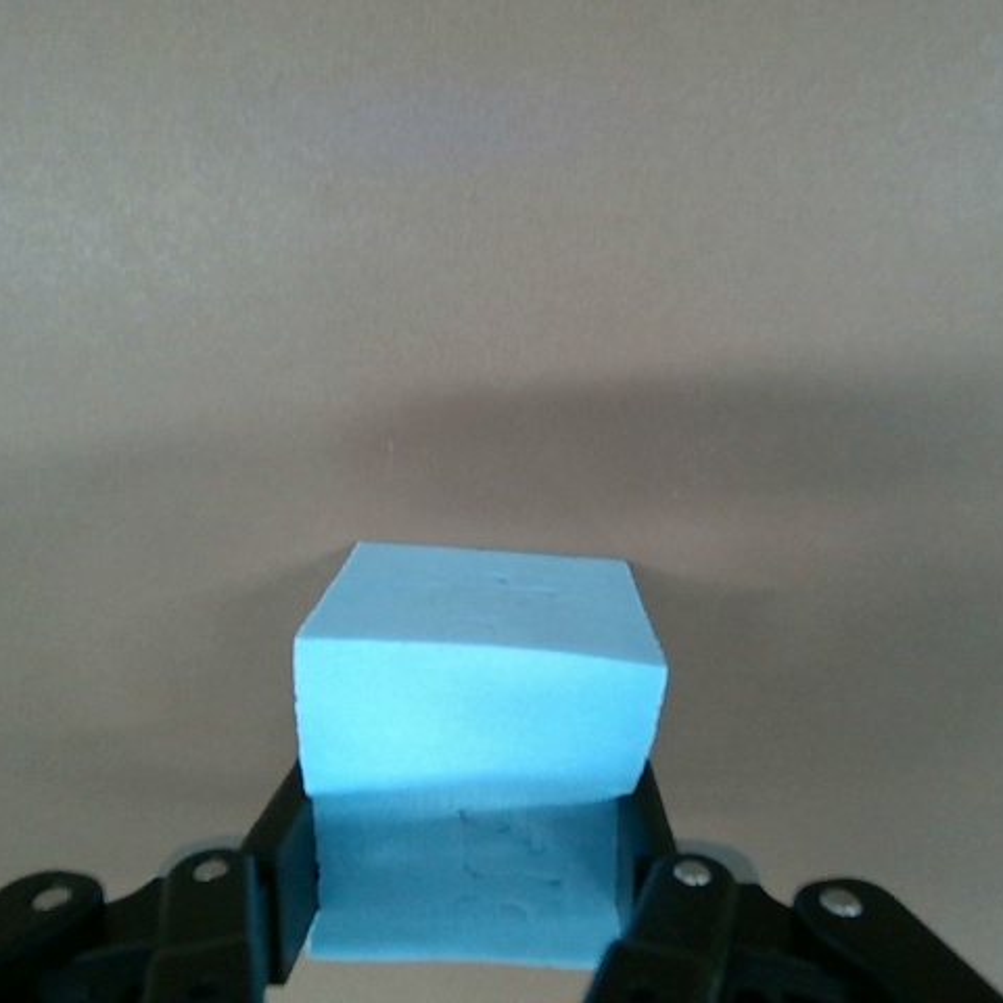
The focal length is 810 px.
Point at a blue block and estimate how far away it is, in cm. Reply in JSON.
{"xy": [477, 688], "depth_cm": 13.2}
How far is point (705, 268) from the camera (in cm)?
17.4
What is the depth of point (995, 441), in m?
0.185
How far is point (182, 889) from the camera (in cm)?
11.1
